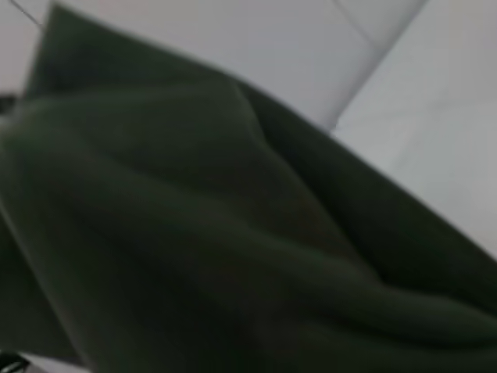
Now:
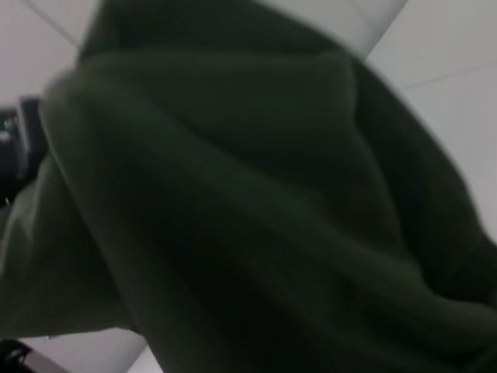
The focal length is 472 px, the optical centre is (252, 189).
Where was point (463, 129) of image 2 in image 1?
[460, 167]
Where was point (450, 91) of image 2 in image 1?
[447, 127]
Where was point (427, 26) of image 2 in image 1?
[425, 60]
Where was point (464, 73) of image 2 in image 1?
[461, 110]
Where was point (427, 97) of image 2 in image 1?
[425, 131]
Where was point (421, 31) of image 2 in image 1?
[420, 64]
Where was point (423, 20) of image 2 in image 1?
[421, 53]
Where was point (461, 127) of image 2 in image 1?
[457, 164]
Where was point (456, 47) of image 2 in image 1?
[453, 83]
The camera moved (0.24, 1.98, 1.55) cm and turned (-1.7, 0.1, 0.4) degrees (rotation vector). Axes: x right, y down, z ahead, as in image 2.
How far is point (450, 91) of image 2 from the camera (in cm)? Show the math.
In image 1: (447, 127)
Lens distortion: small
Without the rotation = (447, 127) rotated by (1.7, -0.1, -0.4) degrees = (446, 111)
Disparity in y = 111 − 91 = 20 px
Pixels from centre = 111 − 189 = -78 px
Depth = (focal length × move down − pixels from centre × move ahead) ÷ disparity = (472 × 1.98 − (-78) × 1.55) ÷ 20 = (934.56 − (-120.9)) ÷ 20 = 1055.46 ÷ 20 = 52.8 cm
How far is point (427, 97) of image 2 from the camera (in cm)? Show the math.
In image 1: (425, 131)
Lens distortion: small
Without the rotation = (425, 131) rotated by (1.7, -0.1, -0.4) degrees = (424, 116)
Disparity in y = 116 − 97 = 19 px
Pixels from centre = 116 − 189 = -73 px
Depth = (focal length × move down − pixels from centre × move ahead) ÷ disparity = (472 × 1.98 − (-73) × 1.55) ÷ 19 = (934.56 − (-113.15)) ÷ 19 = 1047.71 ÷ 19 = 55.1 cm
